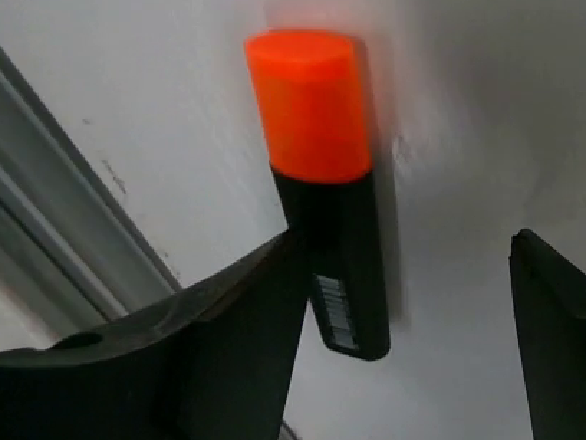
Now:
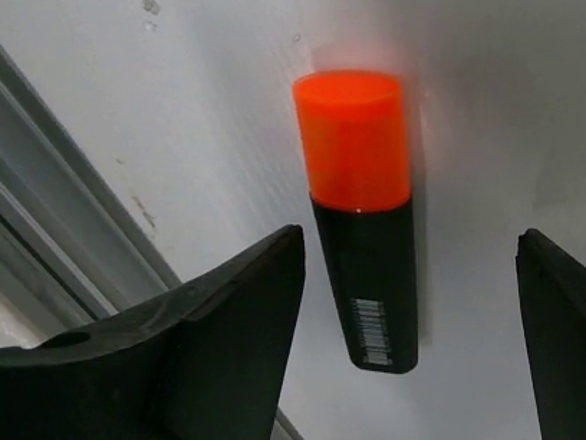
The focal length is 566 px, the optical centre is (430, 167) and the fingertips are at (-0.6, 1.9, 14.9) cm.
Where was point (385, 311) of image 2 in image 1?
[346, 291]
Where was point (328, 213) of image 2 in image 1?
[287, 182]
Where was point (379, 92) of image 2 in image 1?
[332, 52]
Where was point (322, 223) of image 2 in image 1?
[282, 193]
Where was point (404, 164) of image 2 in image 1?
[362, 133]
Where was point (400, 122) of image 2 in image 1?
[355, 87]
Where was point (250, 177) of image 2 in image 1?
[218, 144]
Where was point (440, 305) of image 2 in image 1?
[416, 291]
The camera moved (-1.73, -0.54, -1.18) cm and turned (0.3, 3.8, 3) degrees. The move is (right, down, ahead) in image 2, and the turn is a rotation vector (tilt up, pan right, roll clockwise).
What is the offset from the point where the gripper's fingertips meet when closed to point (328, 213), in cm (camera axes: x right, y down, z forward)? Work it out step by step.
In image 1: (287, 182)
Lens distortion: small
Corrected for the turn = (287, 182) rotated by (-0.3, -3.8, -3) degrees = (247, 194)
Disparity in x = 247 - 328 = -81 px
Pixels from centre = 247 - 430 = -183 px
Depth = (focal length * move right - pixels from centre * move ahead) / disparity = (566 * (-1.73) - (-183) * (-1.18)) / (-81) = (-979.18 - 215.94) / (-81) = -1195.12 / (-81) = 14.8 cm
Right of the camera = (x - centre x) * depth / focal length = (328 - 430) * 14.8 / 566 = -2.7 cm
Down from the camera = (y - centre y) * depth / focal length = (213 - 167) * 14.8 / 566 = 1.2 cm
Offset = (right, down, depth) - fingertips = (-2.7, 1.2, 14.8) - (-0.6, 1.9, 14.9) = (-2.1, -0.7, -0.1) cm
Would closing now pinch that exact spot? maybe
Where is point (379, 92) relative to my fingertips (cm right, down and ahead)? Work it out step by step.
In image 1: (332, 52)
Lens distortion: small
Corrected for the turn = (332, 52) rotated by (-0.3, -3.8, -3) degrees = (287, 60)
Disparity in x = 287 - 379 = -92 px
Pixels from centre = 287 - 430 = -143 px
Depth = (focal length * move right - pixels from centre * move ahead) / disparity = (566 * (-1.73) - (-143) * (-1.18)) / (-92) = (-979.18 - 168.74) / (-92) = -1147.92 / (-92) = 12.5 cm
Right of the camera = (x - centre x) * depth / focal length = (379 - 430) * 12.5 / 566 = -1.1 cm
Down from the camera = (y - centre y) * depth / focal length = (92 - 167) * 12.5 / 566 = -1.7 cm
Offset = (right, down, depth) - fingertips = (-1.1, -1.7, 12.5) - (-0.6, 1.9, 14.9) = (-0.5, -3.6, -2.4) cm
Would closing now pinch that exact spot? no
